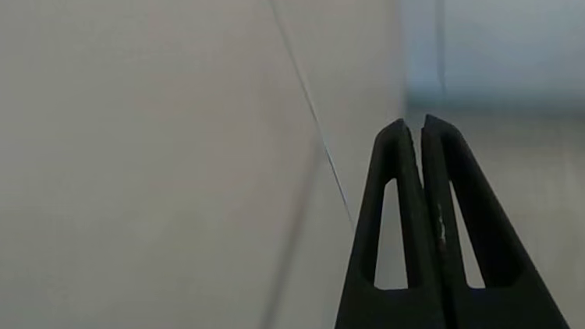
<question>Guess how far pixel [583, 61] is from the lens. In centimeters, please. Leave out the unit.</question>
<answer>76.3</answer>
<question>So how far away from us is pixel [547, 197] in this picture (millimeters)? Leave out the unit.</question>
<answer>833</answer>
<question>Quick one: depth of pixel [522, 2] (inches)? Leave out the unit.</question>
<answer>28.0</answer>
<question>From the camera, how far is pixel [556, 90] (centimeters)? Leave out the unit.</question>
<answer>83.5</answer>
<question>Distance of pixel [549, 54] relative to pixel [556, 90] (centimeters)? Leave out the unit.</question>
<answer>9.2</answer>
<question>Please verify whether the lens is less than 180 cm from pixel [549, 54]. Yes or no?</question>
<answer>yes</answer>
